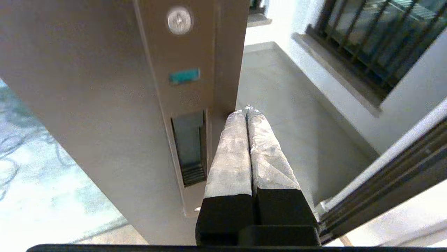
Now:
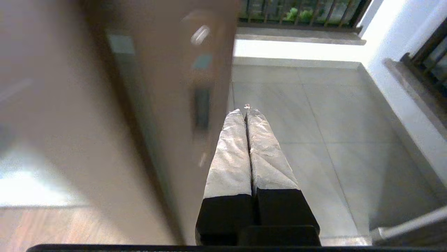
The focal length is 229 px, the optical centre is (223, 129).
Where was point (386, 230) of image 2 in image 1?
[327, 202]
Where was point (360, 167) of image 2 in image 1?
[294, 145]
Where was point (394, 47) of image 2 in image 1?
[296, 20]
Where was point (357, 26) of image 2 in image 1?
[260, 7]
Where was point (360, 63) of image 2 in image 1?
[273, 42]
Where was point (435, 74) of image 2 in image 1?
[335, 38]
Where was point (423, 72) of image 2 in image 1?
[326, 40]
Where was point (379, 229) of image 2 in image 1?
[321, 203]
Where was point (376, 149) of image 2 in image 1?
[305, 122]
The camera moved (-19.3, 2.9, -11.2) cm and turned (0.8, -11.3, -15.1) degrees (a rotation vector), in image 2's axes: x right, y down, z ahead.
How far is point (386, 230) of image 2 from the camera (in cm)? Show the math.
In image 1: (327, 202)
Lens distortion: small
Without the rotation = (327, 202) rotated by (-0.8, 11.3, 15.1) degrees = (361, 248)
Disparity in x = 361 - 386 = -25 px
Pixels from centre = 361 - 223 = 138 px
Depth = (focal length · move right - pixels from centre · move ahead) / disparity = (229 · (-19.3) - 138 · (-11.2)) / (-25) = (-4419.7 - (-1545.6)) / (-25) = -2874.1 / (-25) = 115.0 cm
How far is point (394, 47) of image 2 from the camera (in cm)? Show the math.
In image 1: (296, 20)
Lens distortion: small
Without the rotation = (296, 20) rotated by (-0.8, 11.3, 15.1) degrees = (378, 44)
Disparity in x = 378 - 394 = -16 px
Pixels from centre = 378 - 223 = 155 px
Depth = (focal length · move right - pixels from centre · move ahead) / disparity = (229 · (-19.3) - 155 · (-11.2)) / (-16) = (-4419.7 - (-1736)) / (-16) = -2683.7 / (-16) = 167.7 cm
